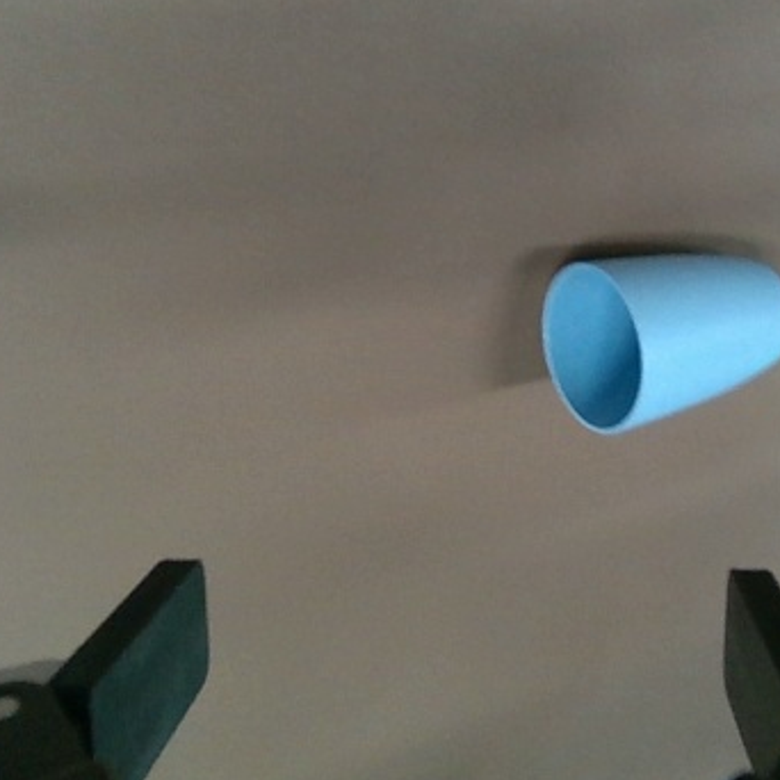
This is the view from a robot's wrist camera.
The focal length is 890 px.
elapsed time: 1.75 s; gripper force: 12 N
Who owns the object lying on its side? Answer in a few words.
Can't tell from the photo
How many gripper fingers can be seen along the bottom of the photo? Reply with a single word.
Two
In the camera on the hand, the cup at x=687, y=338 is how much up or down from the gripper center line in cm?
up by 1.9 cm
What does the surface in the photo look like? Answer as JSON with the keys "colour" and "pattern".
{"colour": "greyish brown", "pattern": "plain"}
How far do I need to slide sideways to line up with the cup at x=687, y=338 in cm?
right by 8.2 cm
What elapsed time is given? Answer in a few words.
1.75 s
